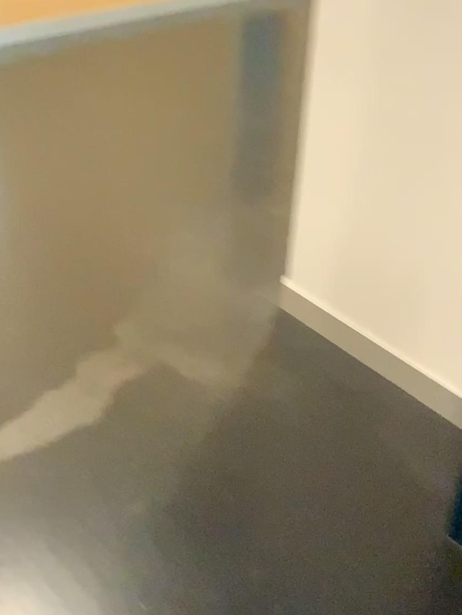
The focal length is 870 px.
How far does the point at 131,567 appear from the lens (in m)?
1.66

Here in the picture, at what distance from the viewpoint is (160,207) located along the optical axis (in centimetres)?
298

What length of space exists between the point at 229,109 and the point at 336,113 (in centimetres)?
174

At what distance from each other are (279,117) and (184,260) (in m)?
1.19

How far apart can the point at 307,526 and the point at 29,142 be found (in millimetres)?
2190

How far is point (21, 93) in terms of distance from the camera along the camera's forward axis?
12.7 feet

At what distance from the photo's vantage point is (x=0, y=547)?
5.52 ft

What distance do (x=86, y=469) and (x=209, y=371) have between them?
1.51 ft

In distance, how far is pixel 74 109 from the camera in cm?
372

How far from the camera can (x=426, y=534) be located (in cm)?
177

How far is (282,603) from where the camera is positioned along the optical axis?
1602 mm

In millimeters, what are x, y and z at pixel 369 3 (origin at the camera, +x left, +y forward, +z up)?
(-290, 1904, 641)

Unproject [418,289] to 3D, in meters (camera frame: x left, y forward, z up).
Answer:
(-0.43, 2.05, 0.04)

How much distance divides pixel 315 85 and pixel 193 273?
0.74 metres

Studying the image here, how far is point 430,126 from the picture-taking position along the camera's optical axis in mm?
1877

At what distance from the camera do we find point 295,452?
196cm

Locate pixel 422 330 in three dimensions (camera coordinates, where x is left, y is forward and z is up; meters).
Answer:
(-0.45, 2.08, -0.06)
